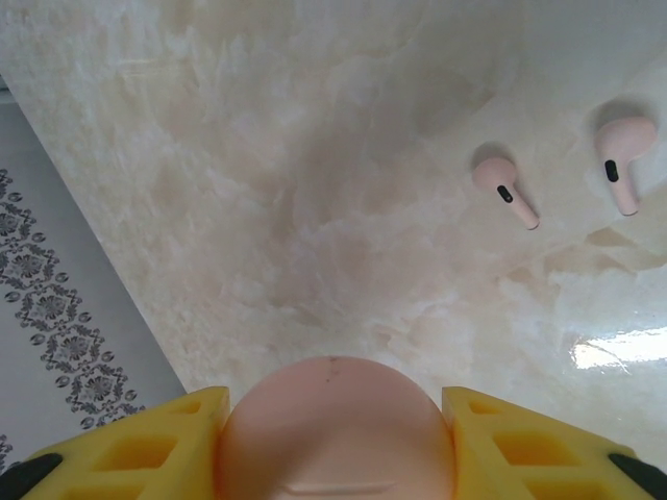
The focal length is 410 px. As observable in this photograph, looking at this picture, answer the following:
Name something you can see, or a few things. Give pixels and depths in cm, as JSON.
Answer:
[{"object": "pinkish case", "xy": [334, 417], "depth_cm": 7.7}]

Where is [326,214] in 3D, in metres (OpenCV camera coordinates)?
(-0.004, -0.023, 0.238)

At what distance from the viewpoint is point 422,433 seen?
0.079 meters

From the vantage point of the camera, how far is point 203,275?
365mm

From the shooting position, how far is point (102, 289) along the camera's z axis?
1.832 feet

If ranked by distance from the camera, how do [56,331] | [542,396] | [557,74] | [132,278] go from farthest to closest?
[56,331], [132,278], [542,396], [557,74]

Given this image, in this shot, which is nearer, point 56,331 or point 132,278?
point 132,278

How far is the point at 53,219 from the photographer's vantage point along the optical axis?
1.796 feet

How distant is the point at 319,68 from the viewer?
0.202 metres

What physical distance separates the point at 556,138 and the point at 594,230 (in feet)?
0.124

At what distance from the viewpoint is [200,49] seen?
252mm

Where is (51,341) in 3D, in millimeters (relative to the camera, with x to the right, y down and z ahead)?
(-352, 108, 505)

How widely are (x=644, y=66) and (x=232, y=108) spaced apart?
0.207 metres

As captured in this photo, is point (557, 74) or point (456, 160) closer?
point (557, 74)

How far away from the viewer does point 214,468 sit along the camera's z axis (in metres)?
0.078

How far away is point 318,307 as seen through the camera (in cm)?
27.7

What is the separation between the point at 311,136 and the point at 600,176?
5.43 inches

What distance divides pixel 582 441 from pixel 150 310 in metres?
0.493
